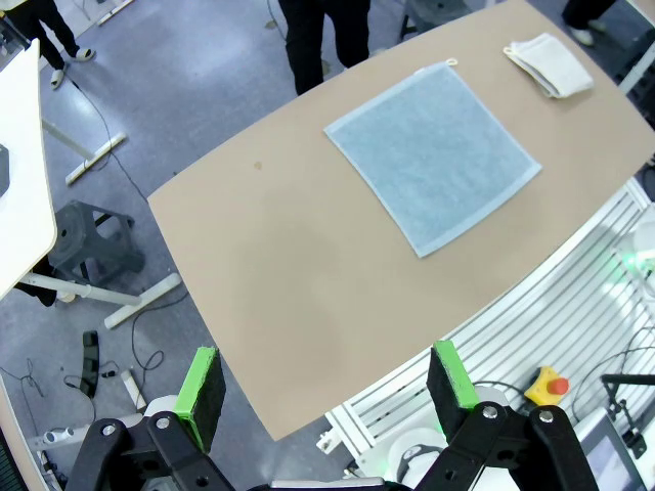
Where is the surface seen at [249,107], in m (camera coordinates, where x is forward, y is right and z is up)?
(1.861, -0.415, 0.774)

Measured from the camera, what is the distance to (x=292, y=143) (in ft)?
2.536

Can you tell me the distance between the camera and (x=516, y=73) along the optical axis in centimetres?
75.9

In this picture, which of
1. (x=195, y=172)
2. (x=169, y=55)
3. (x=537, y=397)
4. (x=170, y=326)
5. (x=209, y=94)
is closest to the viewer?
(x=537, y=397)

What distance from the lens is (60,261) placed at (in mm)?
1340

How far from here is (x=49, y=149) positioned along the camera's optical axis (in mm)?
2040

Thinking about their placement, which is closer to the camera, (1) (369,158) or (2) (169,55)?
(1) (369,158)

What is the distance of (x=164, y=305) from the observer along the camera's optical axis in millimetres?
1678

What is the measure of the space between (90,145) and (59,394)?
153.5 centimetres

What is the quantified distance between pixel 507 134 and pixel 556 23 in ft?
6.585

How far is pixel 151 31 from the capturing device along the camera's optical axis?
2.163 meters

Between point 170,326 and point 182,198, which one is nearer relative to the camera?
point 182,198

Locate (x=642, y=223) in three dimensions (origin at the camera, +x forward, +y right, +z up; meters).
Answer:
(0.744, 0.855, 0.079)

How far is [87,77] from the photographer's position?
215.1cm

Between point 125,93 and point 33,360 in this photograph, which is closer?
point 33,360

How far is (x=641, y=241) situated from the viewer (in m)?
0.717

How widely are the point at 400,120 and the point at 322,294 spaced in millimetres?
404

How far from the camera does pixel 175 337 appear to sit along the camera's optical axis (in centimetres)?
163.5

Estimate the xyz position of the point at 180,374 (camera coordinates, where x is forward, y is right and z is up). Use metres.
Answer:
(1.591, -0.685, -0.574)

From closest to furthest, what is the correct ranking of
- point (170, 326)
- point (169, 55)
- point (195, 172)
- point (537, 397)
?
point (537, 397)
point (195, 172)
point (170, 326)
point (169, 55)

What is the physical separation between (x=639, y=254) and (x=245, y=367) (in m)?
0.991

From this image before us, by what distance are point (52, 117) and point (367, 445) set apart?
2.923 meters

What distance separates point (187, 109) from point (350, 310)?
1.757 m
